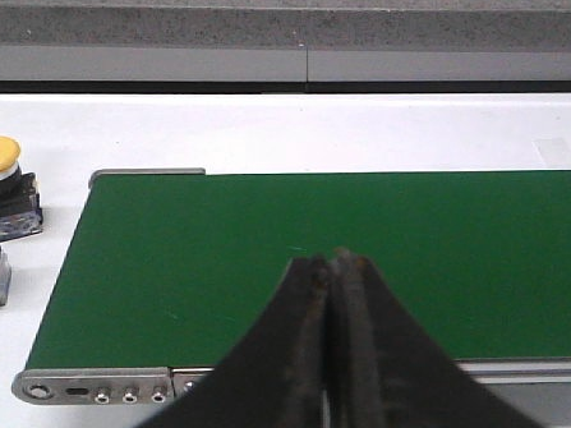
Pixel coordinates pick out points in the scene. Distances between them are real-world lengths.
(1) Give an estimate of the distance between point (553, 7) and point (502, 251).
Solution: 295 mm
(2) Need to know if point (502, 251) is further from the camera than point (553, 7).
Solution: no
(3) I'd like the distance from the camera to point (326, 13).
Solution: 557 mm
(4) What depth would a depth sensor at the camera report for point (47, 10)?
Solution: 565 mm
